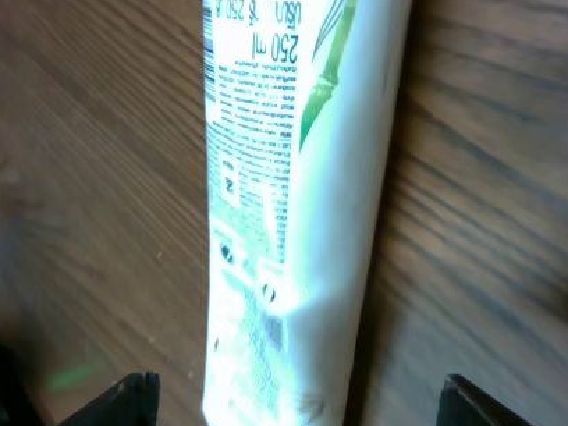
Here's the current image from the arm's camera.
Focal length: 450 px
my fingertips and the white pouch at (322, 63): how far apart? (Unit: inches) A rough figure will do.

Approx. 3 inches.

